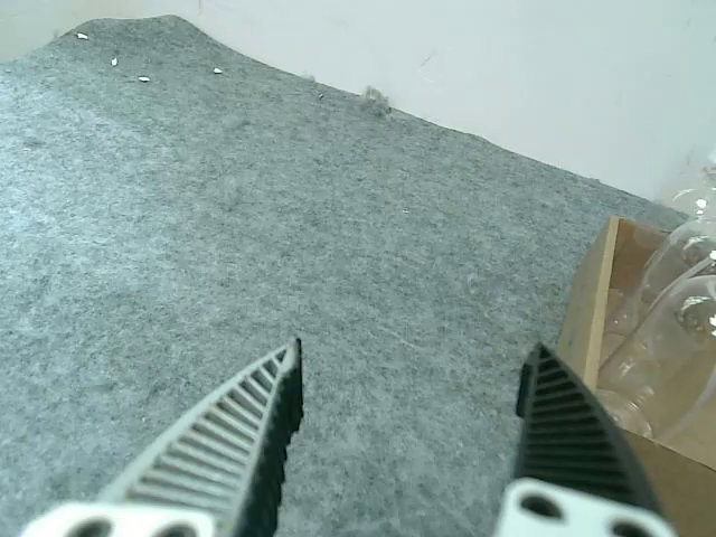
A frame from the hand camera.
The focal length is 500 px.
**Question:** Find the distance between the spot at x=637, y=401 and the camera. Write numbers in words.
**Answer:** Thirty-one centimetres

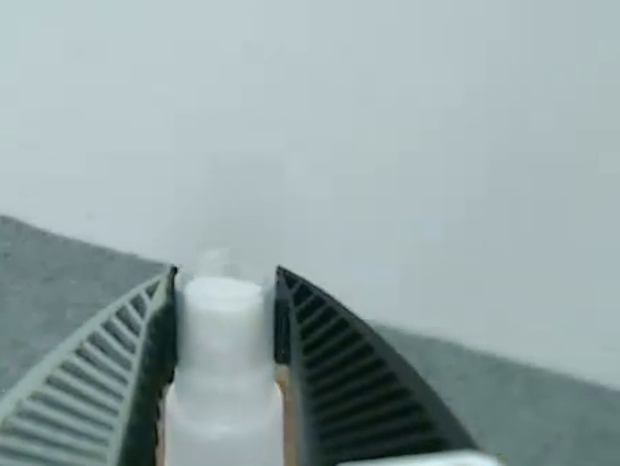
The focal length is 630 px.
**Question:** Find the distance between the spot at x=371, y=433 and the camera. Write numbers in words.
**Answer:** Nine centimetres

